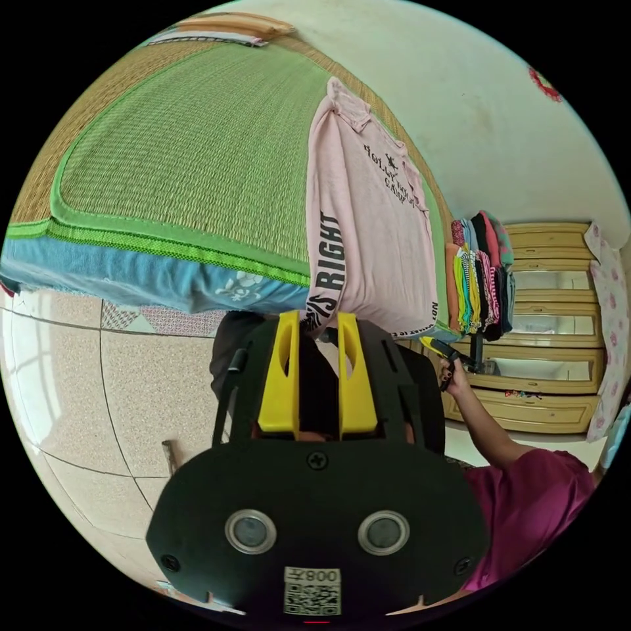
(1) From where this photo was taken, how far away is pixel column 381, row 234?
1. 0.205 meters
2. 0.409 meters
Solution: 2
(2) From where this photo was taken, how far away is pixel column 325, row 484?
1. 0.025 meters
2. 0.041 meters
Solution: 2
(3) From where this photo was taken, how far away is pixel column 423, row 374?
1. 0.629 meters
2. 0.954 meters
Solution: 1
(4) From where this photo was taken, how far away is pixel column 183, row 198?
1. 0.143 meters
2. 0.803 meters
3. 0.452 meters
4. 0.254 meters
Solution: 1
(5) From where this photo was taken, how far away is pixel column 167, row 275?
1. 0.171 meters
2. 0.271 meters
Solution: 1
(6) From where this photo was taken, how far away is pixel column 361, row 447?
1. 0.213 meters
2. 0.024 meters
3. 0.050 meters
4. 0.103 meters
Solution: 3
